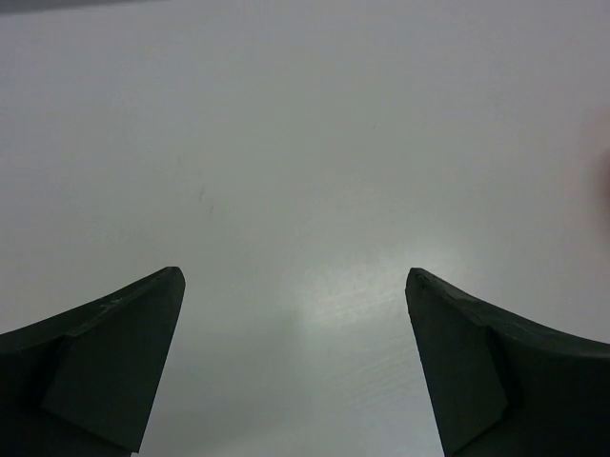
distance from camera to the spot at pixel (240, 47) ... 0.370 m
the spot at pixel (332, 328) vs the spot at pixel (41, 397) nearer ... the spot at pixel (41, 397)
the spot at pixel (321, 268) / the spot at pixel (41, 397) distance ... 0.265 m
the spot at pixel (512, 229) depth value ... 0.364 m
range to the spot at pixel (309, 287) ... 0.324 m
the spot at pixel (321, 268) depth (from camera) ... 0.329 m
